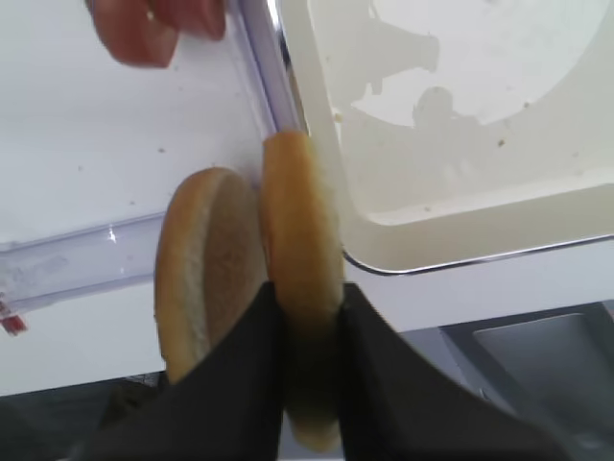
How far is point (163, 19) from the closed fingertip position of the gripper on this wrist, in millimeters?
92

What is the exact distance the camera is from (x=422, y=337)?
0.497 meters

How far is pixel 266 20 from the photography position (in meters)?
0.170

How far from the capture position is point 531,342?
17.83 inches

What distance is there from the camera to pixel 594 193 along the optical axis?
0.669 ft

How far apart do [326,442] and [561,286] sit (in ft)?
0.572

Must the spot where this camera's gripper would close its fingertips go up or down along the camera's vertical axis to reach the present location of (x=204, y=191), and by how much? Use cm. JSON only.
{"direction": "up", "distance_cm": 3.3}

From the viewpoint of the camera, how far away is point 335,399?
0.107 metres

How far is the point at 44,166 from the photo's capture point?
0.208m

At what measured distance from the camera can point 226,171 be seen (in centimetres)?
16.8

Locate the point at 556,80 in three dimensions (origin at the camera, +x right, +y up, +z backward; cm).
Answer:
(9.6, 4.9, -18.3)

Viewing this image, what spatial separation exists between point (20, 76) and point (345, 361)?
17.3cm

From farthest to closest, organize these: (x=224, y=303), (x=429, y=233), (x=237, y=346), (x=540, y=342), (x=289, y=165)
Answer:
1. (x=540, y=342)
2. (x=429, y=233)
3. (x=224, y=303)
4. (x=289, y=165)
5. (x=237, y=346)

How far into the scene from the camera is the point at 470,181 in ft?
0.675

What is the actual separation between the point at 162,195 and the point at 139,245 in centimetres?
3.1

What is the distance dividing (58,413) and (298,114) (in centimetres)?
145.6

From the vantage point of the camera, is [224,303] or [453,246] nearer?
[224,303]

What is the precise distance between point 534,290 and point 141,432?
0.737 feet

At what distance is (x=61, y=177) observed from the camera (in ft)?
0.689

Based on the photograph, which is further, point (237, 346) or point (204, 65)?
point (204, 65)

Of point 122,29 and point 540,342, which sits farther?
point 540,342

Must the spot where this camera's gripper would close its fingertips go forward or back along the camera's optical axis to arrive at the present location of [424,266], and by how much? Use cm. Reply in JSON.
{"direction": "forward", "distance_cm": 7.8}

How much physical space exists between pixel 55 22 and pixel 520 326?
0.457m

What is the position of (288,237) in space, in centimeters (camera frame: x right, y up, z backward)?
(-0.4, -0.6, -10.3)

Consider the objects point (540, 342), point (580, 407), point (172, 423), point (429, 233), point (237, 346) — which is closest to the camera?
point (172, 423)

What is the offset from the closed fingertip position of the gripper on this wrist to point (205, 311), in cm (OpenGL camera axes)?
(-3.1, -0.2, -1.7)

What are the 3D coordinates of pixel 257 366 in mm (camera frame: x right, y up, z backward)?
(-8, -26, -78)
